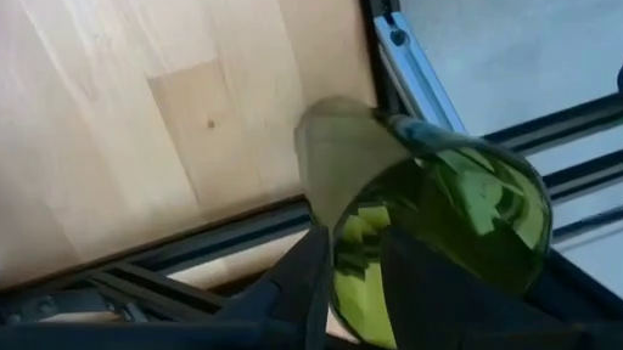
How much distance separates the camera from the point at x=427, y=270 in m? ~0.076 m.
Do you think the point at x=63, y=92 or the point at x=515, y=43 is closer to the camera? The point at x=63, y=92.
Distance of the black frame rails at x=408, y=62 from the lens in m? ~0.257 m.
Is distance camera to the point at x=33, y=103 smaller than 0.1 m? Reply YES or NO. NO.
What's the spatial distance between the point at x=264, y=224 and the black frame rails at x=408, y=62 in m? ~0.149 m.
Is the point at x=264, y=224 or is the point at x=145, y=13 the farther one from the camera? The point at x=264, y=224.
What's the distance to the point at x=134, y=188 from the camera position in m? ~0.269 m.
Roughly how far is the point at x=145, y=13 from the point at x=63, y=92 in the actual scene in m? ~0.070 m.
